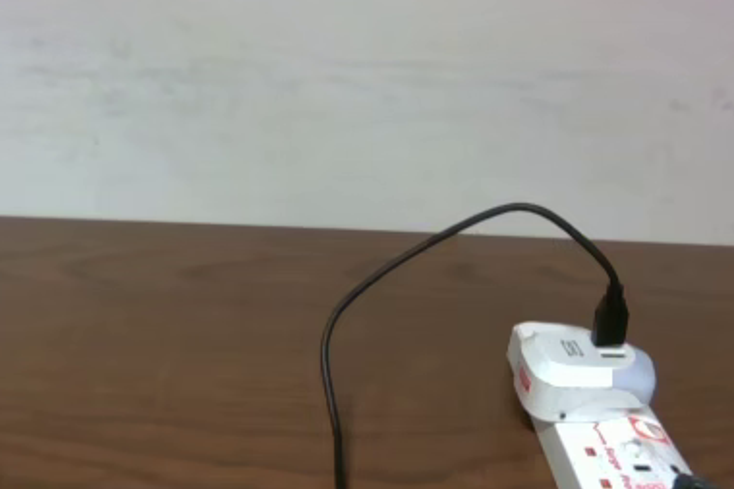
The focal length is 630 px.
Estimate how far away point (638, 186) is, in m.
0.586
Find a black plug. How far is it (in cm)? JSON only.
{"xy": [611, 312], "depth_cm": 33.4}
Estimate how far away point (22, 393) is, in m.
0.382
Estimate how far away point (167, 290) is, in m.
0.495
